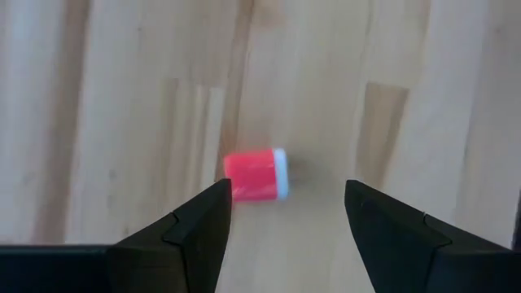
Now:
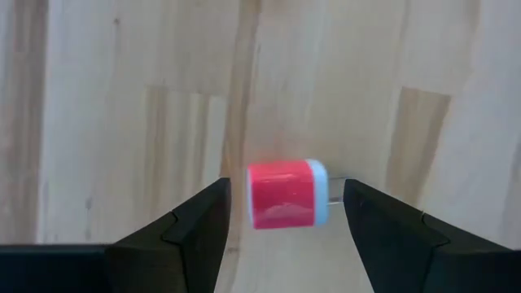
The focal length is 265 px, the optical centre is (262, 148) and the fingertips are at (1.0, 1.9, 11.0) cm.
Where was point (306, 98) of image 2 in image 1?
[287, 93]
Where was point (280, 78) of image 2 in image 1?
[267, 77]
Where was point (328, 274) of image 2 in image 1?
[305, 241]
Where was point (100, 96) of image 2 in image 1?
[127, 89]
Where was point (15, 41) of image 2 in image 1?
[62, 40]
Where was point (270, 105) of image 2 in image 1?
[259, 100]
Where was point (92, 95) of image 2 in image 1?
[121, 88]
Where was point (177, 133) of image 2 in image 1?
[184, 120]
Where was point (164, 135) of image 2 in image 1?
[174, 122]
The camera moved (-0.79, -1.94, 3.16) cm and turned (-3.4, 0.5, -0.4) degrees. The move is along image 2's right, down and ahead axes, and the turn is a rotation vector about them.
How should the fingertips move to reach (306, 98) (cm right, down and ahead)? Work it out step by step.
Same point in image 1: (287, 93)
Lens distortion: small
With the camera's turn undone = (287, 93) rotated by (3.4, -0.5, 0.4) degrees = (285, 77)
Parallax in x = 285 - 306 = -21 px
Pixels from centre = 285 - 262 = 23 px
Depth = (focal length * move right - pixels from centre * move ahead) / parallax = (265 * (-0.79) - 23 * 3.16) / (-21) = (-209.35 - 72.68) / (-21) = -282.03 / (-21) = 13.4 cm
Right of the camera = (x - centre x) * depth / focal length = (306 - 262) * 13.4 / 265 = 2.2 cm
Down from the camera = (y - centre y) * depth / focal length = (98 - 148) * 13.4 / 265 = -2.5 cm
Offset = (right, down, depth) - fingertips = (2.2, -2.5, 13.4) - (1.0, 1.9, 11.0) = (1.2, -4.4, 2.4) cm
Between the fingers? no
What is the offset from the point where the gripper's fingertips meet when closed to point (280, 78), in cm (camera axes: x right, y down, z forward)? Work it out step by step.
Same point in image 1: (267, 77)
Lens distortion: small
With the camera's turn undone = (267, 77) rotated by (3.4, -0.5, 0.4) degrees = (265, 60)
Parallax in y = 60 - 78 = -18 px
Pixels from centre = 60 - 148 = -88 px
Depth = (focal length * move down - pixels from centre * move ahead) / parallax = (265 * (-1.94) - (-88) * 3.16) / (-18) = (-514.1 - (-278.08)) / (-18) = -236.02 / (-18) = 13.1 cm
Right of the camera = (x - centre x) * depth / focal length = (280 - 262) * 13.1 / 265 = 0.9 cm
Down from the camera = (y - centre y) * depth / focal length = (78 - 148) * 13.1 / 265 = -3.5 cm
Offset = (right, down, depth) - fingertips = (0.9, -3.5, 13.1) - (1.0, 1.9, 11.0) = (-0.1, -5.4, 2.1) cm
Between the fingers? no
